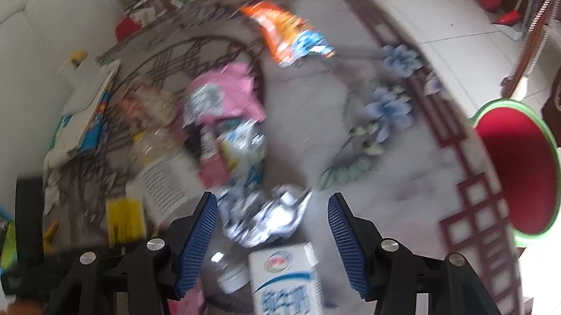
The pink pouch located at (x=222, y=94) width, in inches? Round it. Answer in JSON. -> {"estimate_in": 3}
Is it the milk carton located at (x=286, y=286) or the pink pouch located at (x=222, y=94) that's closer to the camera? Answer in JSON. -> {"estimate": "milk carton"}
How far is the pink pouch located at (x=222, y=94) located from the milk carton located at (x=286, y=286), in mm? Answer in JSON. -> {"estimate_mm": 197}
